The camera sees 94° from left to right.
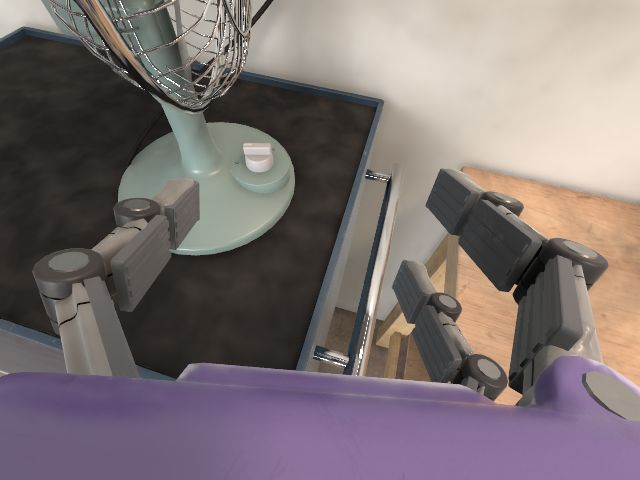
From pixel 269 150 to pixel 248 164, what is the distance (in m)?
0.030

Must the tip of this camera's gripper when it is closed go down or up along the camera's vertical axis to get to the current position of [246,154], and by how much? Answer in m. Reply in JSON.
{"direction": "up", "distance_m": 0.089}

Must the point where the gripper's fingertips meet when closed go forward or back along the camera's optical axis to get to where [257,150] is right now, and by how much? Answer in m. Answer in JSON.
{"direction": "forward", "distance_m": 0.186}

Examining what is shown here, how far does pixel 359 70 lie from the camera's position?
45.1 centimetres

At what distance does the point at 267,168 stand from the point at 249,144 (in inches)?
1.27

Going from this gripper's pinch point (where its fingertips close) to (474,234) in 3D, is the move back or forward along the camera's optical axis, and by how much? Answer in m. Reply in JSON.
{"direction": "back", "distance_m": 0.035}

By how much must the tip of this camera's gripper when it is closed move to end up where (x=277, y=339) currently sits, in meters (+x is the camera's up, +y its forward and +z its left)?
(-0.101, 0.137, 0.036)

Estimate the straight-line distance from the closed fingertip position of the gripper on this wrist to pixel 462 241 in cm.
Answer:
6.7

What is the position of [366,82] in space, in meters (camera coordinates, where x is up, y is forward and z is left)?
(0.243, 0.463, -0.072)

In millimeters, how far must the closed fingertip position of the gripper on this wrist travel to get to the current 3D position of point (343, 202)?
233

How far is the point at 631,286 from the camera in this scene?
417 mm

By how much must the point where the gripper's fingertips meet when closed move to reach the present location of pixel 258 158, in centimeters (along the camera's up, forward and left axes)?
(8.4, 19.0, 6.5)

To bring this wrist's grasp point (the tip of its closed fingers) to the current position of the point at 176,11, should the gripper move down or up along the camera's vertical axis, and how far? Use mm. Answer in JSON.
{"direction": "up", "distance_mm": 115}

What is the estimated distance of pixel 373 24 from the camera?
39.7cm

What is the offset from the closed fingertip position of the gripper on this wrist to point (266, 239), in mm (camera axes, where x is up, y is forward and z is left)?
(-6, 195, 57)

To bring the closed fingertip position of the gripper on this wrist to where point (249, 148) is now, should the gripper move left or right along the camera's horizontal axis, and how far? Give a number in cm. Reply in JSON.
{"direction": "left", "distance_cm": 7.4}

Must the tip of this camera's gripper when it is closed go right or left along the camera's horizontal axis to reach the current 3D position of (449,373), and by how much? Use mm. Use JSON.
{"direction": "right", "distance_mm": 55}

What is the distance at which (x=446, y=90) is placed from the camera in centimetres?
43.9

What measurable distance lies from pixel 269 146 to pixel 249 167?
0.112 ft

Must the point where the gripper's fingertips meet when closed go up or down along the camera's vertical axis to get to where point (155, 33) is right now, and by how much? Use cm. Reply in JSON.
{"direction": "up", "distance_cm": 14.6}
